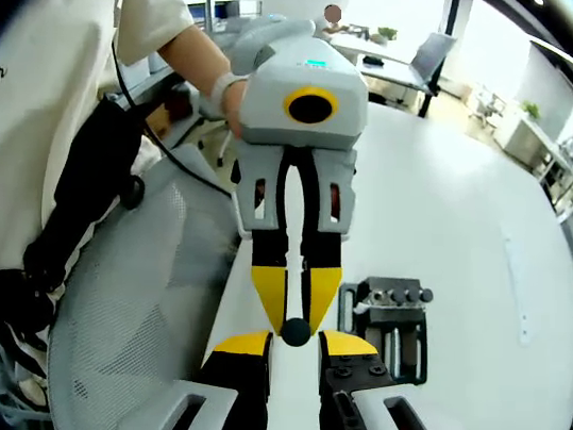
From the camera, how far is point (451, 98)?
Answer: 314.1 centimetres
From the camera, how far is point (190, 136)?
Answer: 171.5 centimetres
From the camera, how far is point (190, 304)?
Answer: 27.6 centimetres
From the camera, how far is point (164, 78)?
Answer: 140.4 centimetres
From the camera, how far is point (452, 362)?
Answer: 21.7 centimetres
From the camera, how far is point (170, 208)?
Answer: 26.0 centimetres
Is point (473, 172) in excess of 100 centimetres from the lens? Write 1 for yes and 0 for no.
Answer: 0
Estimate, in the real 3D scene, the distance from point (164, 78) to point (451, 98).
Answer: 474.5 centimetres
